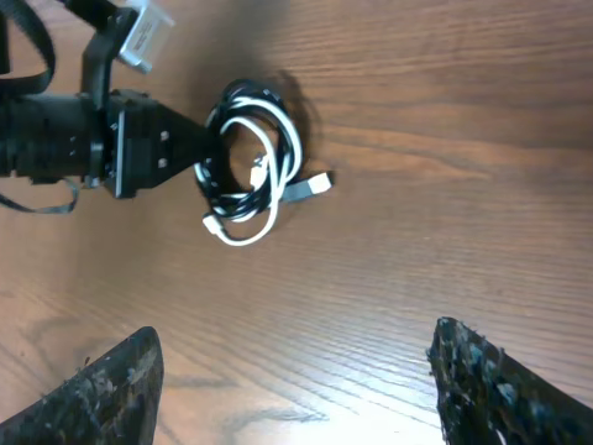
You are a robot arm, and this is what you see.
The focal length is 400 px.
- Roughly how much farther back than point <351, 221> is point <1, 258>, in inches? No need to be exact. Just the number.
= 9
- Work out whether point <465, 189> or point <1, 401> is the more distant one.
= point <1, 401>
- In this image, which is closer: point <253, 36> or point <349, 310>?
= point <349, 310>
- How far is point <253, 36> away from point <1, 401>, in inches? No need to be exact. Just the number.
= 21
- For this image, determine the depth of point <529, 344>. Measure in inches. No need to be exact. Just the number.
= 9
